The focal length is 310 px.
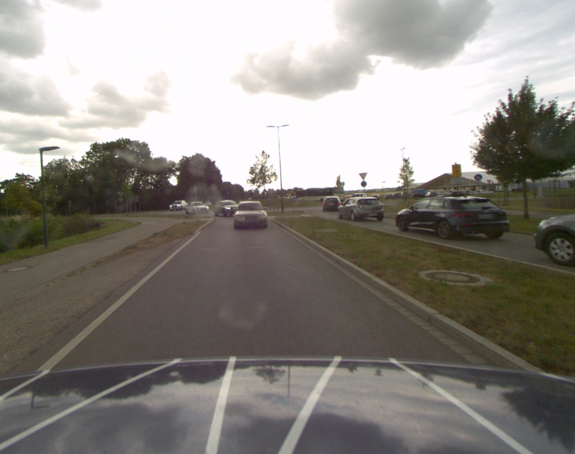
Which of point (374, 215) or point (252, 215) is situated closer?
point (252, 215)

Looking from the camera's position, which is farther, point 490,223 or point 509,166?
point 509,166

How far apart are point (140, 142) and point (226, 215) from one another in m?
48.2

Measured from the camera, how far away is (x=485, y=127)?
710 inches

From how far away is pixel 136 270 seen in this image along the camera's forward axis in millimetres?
7533

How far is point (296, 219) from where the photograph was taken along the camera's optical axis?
2189 cm

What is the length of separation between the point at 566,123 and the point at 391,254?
13490 mm

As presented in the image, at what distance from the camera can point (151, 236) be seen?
13.9 meters

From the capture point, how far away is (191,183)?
226 ft

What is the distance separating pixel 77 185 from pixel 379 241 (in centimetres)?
7832

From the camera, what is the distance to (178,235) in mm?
14294

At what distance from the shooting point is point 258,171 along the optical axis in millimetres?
49883

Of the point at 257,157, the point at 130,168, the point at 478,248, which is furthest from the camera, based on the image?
the point at 130,168

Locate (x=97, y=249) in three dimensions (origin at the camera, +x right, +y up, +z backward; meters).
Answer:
(-7.58, -0.91, -11.30)

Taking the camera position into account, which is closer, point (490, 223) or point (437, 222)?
point (490, 223)

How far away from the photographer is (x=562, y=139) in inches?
627

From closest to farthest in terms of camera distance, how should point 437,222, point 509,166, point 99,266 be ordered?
point 99,266
point 437,222
point 509,166

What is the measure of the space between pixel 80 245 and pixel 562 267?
50.7ft

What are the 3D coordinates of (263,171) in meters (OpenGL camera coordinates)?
(-4.09, 8.75, -48.50)

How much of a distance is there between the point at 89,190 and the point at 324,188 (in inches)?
1934

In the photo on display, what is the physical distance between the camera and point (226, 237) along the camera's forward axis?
1350cm

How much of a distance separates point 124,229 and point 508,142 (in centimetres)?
2190

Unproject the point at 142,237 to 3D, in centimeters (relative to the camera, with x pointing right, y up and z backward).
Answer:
(-715, -54, -1425)
